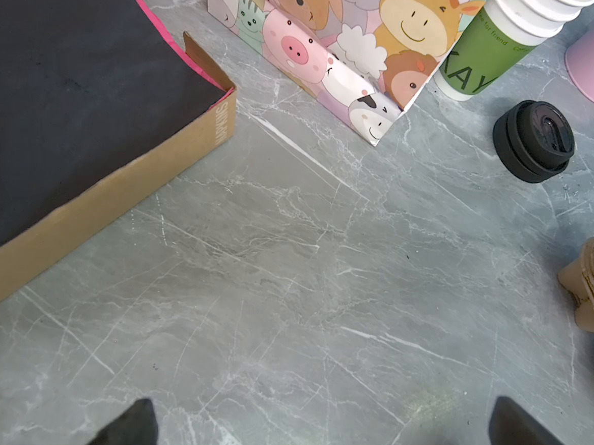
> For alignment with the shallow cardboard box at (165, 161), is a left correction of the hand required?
Yes.
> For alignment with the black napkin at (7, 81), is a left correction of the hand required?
Yes.
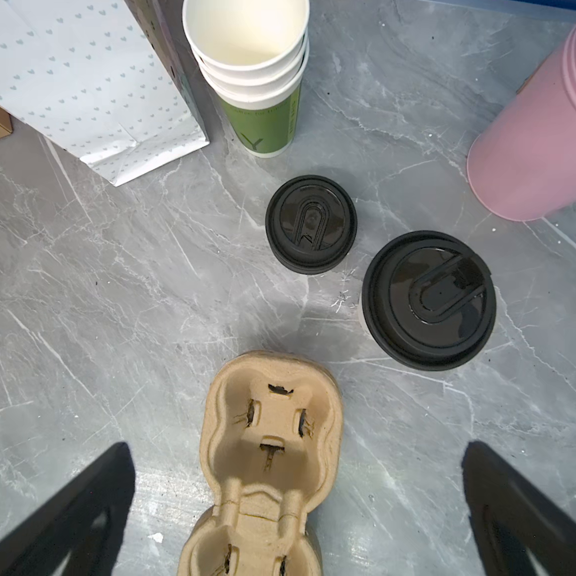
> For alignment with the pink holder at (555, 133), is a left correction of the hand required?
No.
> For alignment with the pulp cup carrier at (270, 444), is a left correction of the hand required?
Yes.
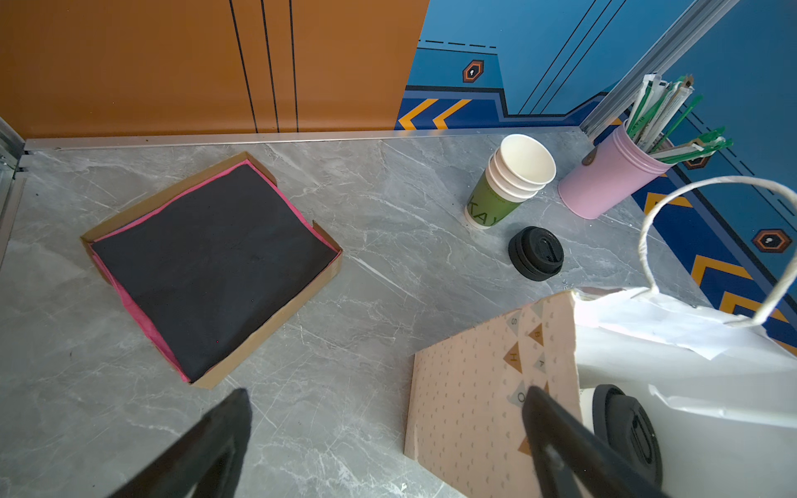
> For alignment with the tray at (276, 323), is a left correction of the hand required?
Yes.
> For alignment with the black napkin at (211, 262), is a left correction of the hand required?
Yes.
